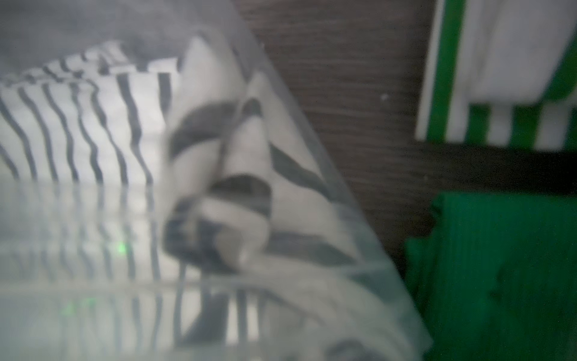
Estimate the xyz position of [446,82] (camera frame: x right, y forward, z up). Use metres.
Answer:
(0.047, 0.057, 0.026)

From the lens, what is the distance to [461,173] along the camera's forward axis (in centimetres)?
7.3

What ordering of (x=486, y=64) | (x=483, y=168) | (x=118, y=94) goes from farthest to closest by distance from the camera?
(x=118, y=94) > (x=483, y=168) > (x=486, y=64)

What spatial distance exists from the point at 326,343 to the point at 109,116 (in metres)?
0.13

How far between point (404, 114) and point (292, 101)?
4.3 cm

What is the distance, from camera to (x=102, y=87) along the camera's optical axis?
0.09 meters

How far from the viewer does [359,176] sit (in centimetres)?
8.3

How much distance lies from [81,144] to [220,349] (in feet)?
0.36

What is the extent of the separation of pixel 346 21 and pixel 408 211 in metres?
0.07

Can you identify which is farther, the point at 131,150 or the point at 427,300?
the point at 131,150

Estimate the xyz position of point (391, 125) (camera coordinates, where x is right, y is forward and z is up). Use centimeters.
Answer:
(4.1, 7.6, 2.0)

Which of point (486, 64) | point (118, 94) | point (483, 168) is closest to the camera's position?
point (486, 64)

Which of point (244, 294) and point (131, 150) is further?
point (131, 150)

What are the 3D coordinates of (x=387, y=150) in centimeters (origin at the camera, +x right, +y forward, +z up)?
(4.1, 7.8, 1.1)

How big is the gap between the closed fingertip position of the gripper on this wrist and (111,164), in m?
0.10

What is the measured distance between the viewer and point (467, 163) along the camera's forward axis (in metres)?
0.07

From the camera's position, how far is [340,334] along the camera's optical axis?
0.203ft

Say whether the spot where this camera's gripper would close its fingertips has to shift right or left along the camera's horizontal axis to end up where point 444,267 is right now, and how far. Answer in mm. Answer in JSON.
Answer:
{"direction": "right", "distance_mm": 47}

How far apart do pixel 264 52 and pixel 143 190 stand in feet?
0.26

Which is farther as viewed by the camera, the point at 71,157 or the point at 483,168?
the point at 71,157

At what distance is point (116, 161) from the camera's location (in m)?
0.10

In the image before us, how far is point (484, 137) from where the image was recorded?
0.183 ft

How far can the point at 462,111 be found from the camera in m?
0.06

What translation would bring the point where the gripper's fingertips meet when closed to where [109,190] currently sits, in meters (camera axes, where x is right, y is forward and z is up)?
(-0.085, 0.003, 0.046)

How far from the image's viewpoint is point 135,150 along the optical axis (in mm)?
95
